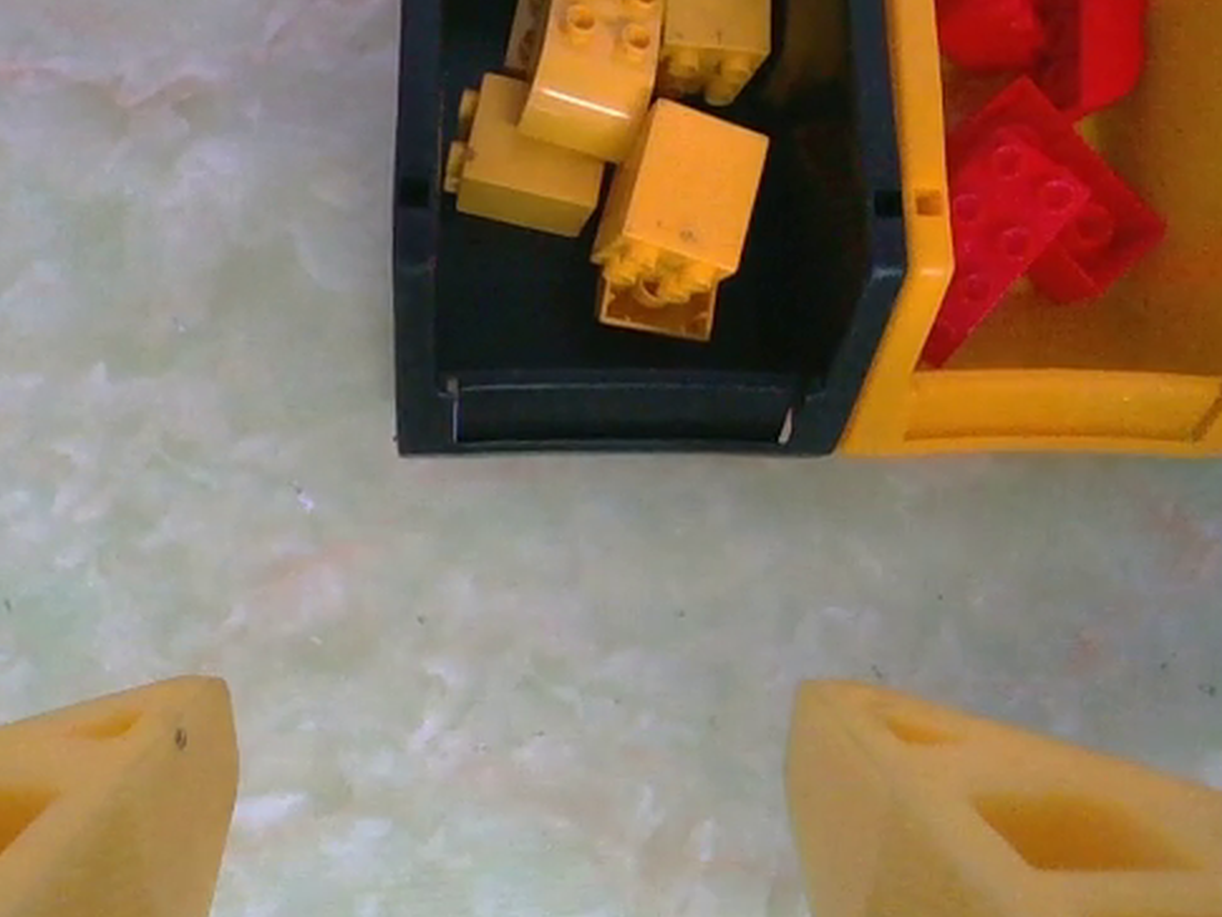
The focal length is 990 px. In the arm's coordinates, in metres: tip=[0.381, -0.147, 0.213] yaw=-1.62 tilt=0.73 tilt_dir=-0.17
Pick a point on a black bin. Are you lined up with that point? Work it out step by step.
Black bin: pixel (452, 414)
Where the gripper would land, going straight down: (436, 599)
Offset right in the picture ≈ 0.001 m
Offset up in the picture ≈ 0.048 m
Picture right, in the arm's axes = (cos(yaw), sin(yaw)) = (cos(-1.62), sin(-1.62)) = (-0.049, -0.999)
Picture up, in the arm's axes = (-sin(yaw), cos(yaw)) = (0.999, -0.049)
Move = offset right * picture right + offset up * picture up = 0.001 * (-0.049, -0.999) + 0.048 * (0.999, -0.049) = (0.048, -0.003) m
Goal = tip + move = (0.381, -0.147) + (0.048, -0.003) = (0.429, -0.150) m
Length of the move = sqrt(0.048^2 + (-0.003)^2) = 0.048 m
Lined up (within 0.02 m)? 0.048 >= 0.02, so no
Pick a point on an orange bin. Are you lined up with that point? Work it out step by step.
Orange bin: pixel (1054, 414)
Where the gripper would land, going straight down: (436, 599)
Offset right in the picture ≈ 0.167 m
Offset up in the picture ≈ 0.053 m
Picture right, in the arm's axes = (cos(yaw), sin(yaw)) = (cos(-1.62), sin(-1.62)) = (-0.049, -0.999)
Picture up, in the arm's axes = (-sin(yaw), cos(yaw)) = (0.999, -0.049)
Move = offset right * picture right + offset up * picture up = 0.167 * (-0.049, -0.999) + 0.053 * (0.999, -0.049) = (0.045, -0.169) m
Goal = tip + move = (0.381, -0.147) + (0.045, -0.169) = (0.426, -0.316) m
Length of the move = sqrt(0.045^2 + (-0.169)^2) = 0.175 m
Lined up (within 0.02 m)? 0.175 >= 0.02, so no
